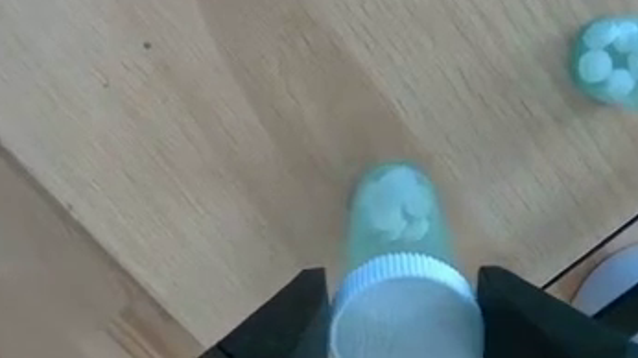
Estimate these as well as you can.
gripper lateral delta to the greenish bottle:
0.4 centimetres to the left.
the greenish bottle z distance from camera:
9.4 centimetres.
